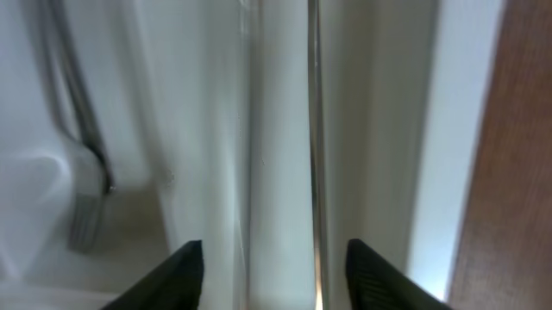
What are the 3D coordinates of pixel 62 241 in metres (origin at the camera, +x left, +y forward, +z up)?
(0.132, 0.171, -0.053)

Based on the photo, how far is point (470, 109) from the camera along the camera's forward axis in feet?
0.41

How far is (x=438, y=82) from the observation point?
0.12 metres

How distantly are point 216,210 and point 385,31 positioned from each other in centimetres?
13.1

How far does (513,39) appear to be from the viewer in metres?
0.12

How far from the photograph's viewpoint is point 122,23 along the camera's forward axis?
0.14 meters

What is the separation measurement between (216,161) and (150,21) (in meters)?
0.08

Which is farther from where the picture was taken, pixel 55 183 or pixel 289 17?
pixel 55 183

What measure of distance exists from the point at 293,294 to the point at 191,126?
0.13 metres

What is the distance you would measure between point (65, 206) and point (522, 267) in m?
0.27

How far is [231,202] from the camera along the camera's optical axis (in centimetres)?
16.6

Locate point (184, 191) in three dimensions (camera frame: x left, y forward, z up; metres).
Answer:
(0.056, 0.168, -0.022)

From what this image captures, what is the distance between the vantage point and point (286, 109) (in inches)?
5.58

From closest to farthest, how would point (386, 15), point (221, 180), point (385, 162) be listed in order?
point (386, 15)
point (385, 162)
point (221, 180)

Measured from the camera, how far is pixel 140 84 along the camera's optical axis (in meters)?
0.15

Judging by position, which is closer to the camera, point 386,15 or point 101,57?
point 386,15

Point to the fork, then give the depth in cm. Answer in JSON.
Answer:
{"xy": [86, 198], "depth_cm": 17.7}

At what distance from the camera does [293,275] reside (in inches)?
7.00
